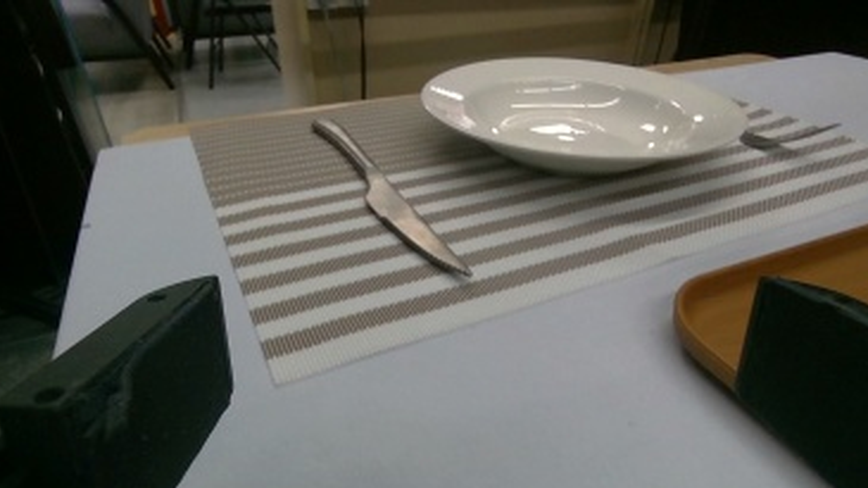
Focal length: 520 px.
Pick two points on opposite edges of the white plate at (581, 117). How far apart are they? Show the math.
Actual span ≈ 19.7 cm
Edge pixels: (423, 102), (740, 131)
Span in pixels = √((740 - 423)² + (131 - 102)²) = 318 px
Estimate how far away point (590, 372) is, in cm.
19.5
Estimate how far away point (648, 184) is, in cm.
32.7
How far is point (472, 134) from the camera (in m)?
0.30
